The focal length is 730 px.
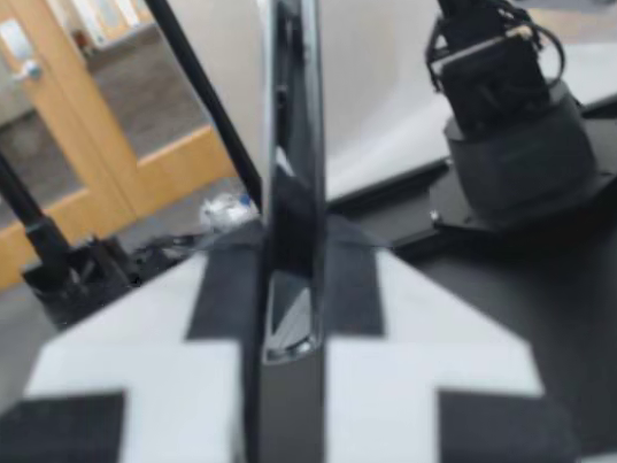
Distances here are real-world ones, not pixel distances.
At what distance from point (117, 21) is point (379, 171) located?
3.253 metres

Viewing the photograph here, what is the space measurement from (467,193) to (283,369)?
0.809ft

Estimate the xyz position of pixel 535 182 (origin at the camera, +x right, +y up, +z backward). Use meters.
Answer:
(0.206, 0.045, -0.673)

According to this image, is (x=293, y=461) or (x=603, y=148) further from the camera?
(x=603, y=148)

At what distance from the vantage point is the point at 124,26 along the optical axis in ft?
12.672

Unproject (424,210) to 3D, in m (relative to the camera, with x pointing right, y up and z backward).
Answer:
(0.130, 0.023, -0.827)

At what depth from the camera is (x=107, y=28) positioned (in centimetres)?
384.4

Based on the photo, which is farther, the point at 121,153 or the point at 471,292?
the point at 121,153

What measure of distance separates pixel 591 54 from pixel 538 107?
42.5 centimetres

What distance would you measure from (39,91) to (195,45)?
3.255 meters

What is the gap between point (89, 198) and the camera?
406.5 centimetres

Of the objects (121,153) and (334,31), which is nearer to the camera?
(334,31)

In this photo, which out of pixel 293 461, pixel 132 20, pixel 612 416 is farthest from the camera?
pixel 132 20

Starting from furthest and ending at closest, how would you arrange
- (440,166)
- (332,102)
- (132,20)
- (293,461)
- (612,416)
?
(132,20) > (332,102) > (440,166) > (293,461) > (612,416)

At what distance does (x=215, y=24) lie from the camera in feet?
2.889

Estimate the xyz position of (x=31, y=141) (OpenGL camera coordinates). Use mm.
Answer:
(-1515, 492, -3963)

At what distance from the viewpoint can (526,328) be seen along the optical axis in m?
0.559

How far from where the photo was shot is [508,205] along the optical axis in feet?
2.244

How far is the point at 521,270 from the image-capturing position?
63.2 centimetres

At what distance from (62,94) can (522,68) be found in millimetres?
3583

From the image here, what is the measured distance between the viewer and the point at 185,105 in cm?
417.6

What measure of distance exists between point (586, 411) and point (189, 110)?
391.2cm

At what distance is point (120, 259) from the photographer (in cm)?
89.2
